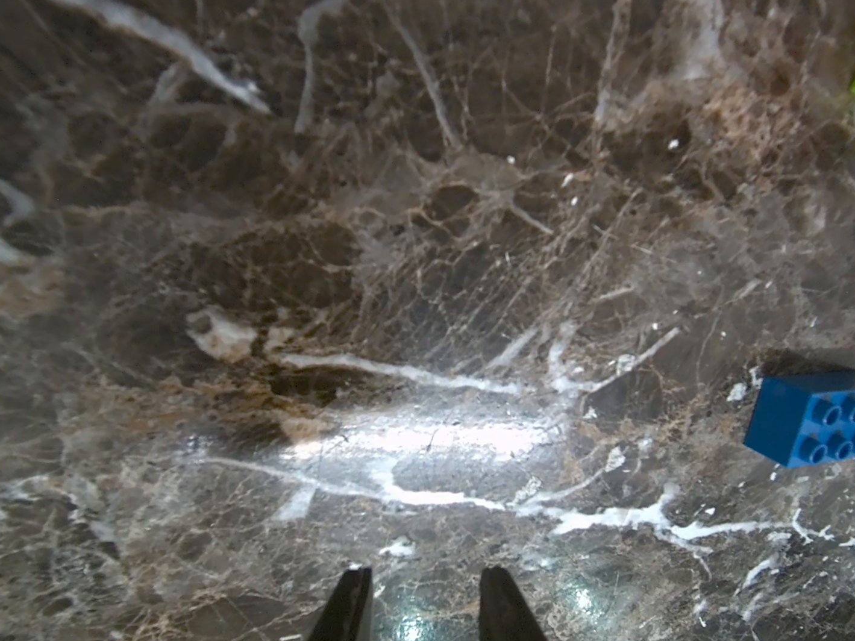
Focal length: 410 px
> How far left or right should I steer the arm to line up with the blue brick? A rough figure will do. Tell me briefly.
Should be 158 mm to the right.
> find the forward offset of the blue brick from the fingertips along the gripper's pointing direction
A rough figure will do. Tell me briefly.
Roughly 73 mm ahead of the tips.
